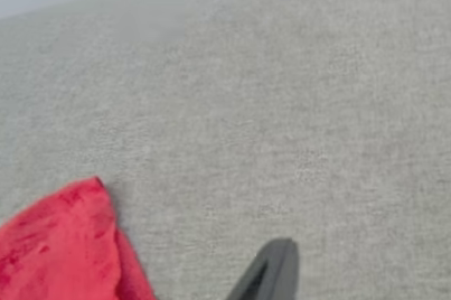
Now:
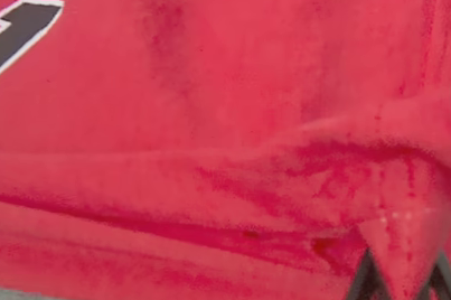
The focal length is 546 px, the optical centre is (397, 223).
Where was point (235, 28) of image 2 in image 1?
out of view
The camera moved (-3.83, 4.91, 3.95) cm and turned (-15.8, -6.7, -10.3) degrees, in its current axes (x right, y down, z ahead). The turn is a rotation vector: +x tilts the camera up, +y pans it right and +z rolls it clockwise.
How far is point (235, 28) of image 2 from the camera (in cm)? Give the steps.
In image 1: out of view, so can't triangulate
Estimated depth: about 16.7 cm
